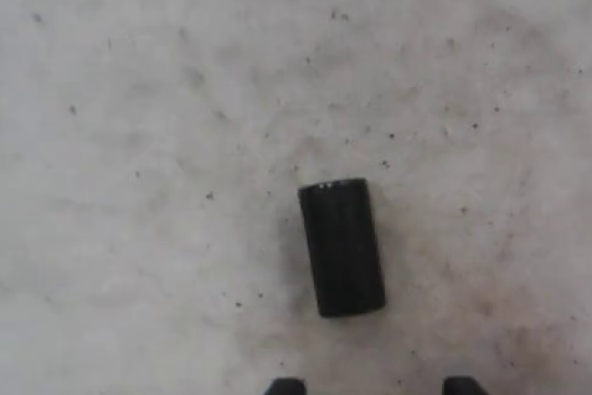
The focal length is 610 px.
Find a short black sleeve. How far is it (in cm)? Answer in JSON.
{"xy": [340, 247], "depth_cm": 14.8}
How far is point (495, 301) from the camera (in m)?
0.166
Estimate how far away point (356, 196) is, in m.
0.151
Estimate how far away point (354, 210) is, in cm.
15.0
